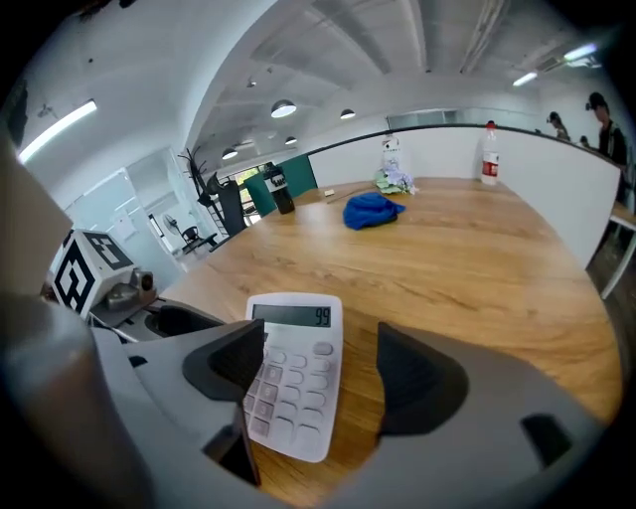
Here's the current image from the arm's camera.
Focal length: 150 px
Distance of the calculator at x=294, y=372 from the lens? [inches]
Somewhere near 4.3in.
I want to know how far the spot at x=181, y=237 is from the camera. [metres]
Depth: 3.415m.
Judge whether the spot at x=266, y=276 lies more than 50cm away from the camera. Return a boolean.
false
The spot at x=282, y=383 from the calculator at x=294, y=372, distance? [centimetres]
Looks like 1.5cm.
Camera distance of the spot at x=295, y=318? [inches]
5.6in, roughly.
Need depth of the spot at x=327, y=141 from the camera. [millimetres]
It's 5225mm away.
